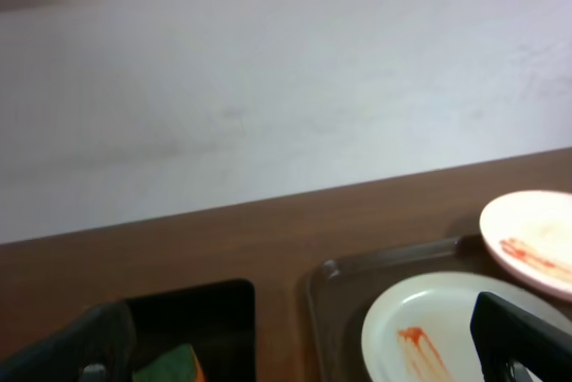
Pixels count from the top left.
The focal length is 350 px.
<question>Is the brownish tray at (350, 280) sitting left or right of the fingertips?</question>
<answer>Right</answer>
<question>Which way is the smeared plate at (421, 312), left or right of the gripper jaws?</question>
<answer>Right</answer>
<question>Measured only along the gripper's pointing direction, how far away from the fingertips is the brownish tray?</question>
<answer>Approx. 26.2 centimetres</answer>
<question>How far from the camera would you say the smeared plate at (421, 312) is?</question>
<answer>Approx. 36.1 centimetres</answer>
